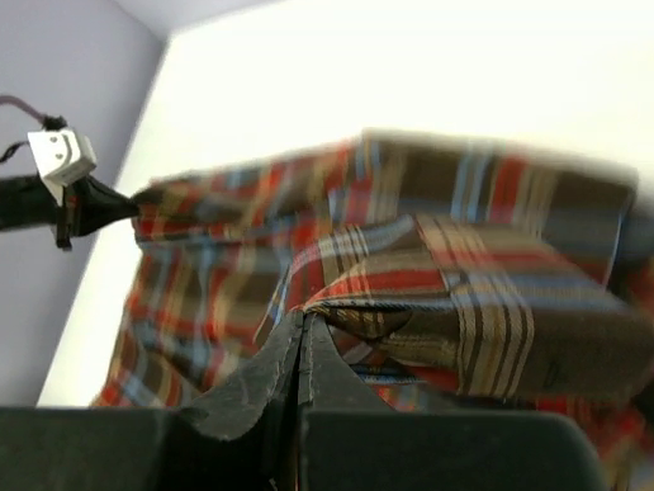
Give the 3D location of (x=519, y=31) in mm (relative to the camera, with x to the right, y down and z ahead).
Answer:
(162, -180, 421)

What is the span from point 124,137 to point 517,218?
0.75 m

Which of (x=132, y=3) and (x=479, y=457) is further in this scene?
(x=132, y=3)

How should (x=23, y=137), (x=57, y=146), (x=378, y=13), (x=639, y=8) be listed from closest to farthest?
(x=639, y=8), (x=57, y=146), (x=378, y=13), (x=23, y=137)

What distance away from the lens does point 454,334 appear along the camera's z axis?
171mm

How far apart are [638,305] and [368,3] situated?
42.9cm

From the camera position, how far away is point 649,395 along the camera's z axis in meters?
0.28

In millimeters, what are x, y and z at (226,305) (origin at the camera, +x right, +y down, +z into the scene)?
(-106, 63, 520)

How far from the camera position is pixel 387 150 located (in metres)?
0.40

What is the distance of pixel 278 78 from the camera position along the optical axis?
2.050ft

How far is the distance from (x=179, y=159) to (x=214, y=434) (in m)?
0.72

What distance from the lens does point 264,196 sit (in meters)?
0.52

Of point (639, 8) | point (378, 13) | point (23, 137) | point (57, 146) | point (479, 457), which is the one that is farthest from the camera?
point (23, 137)

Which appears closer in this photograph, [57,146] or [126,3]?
[57,146]

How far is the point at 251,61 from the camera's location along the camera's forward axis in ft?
2.22

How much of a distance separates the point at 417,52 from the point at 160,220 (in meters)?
0.36

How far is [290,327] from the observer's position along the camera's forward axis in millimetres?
128

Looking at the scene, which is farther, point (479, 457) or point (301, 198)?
point (301, 198)

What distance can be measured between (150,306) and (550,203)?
505 mm

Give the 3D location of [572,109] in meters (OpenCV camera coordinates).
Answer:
(0.182, -0.101, 0.370)

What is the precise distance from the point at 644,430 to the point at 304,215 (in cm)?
32.0

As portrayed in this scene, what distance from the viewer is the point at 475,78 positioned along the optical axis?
435 mm

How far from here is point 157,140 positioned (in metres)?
0.79
